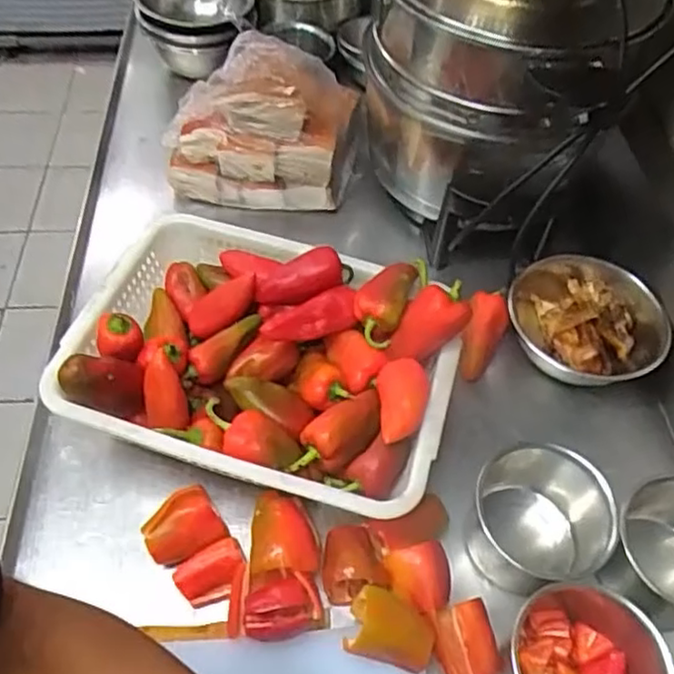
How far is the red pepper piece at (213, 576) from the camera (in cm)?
58.1
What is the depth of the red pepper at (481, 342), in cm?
74.8
